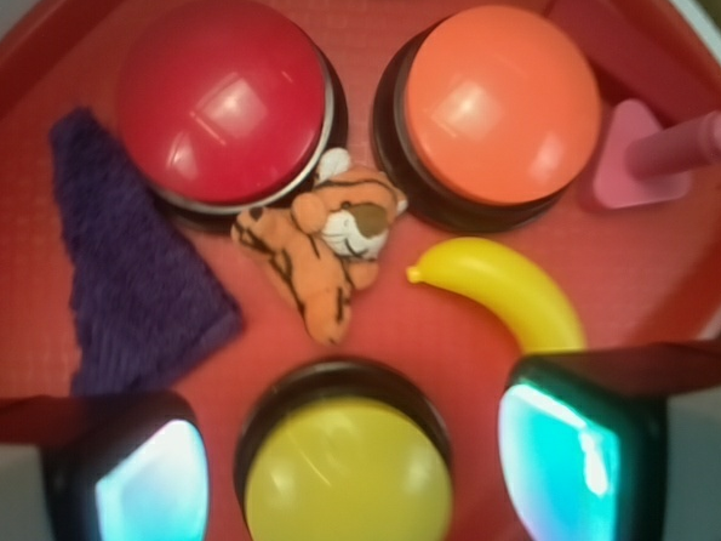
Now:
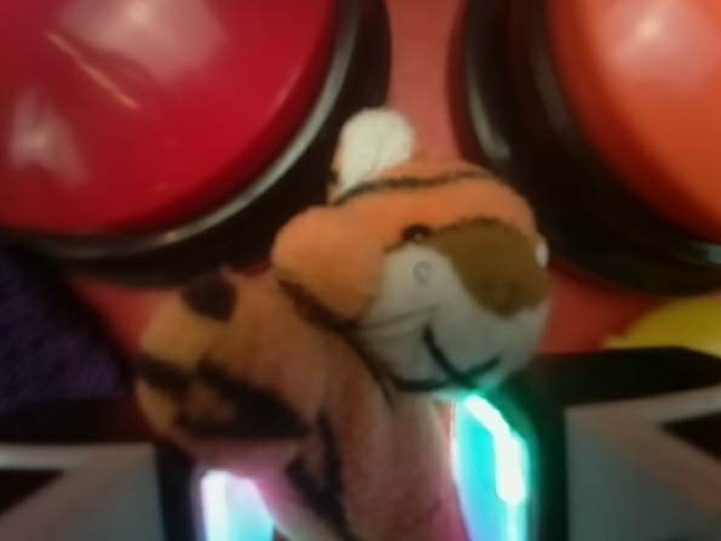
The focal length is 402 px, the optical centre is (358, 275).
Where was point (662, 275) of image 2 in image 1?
[470, 227]
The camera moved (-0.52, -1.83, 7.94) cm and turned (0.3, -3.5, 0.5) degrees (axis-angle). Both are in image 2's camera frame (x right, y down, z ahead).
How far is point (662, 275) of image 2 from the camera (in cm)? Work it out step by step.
In image 1: (470, 227)
Lens distortion: too large to triangulate
Depth by eye ≈ 7.3 cm
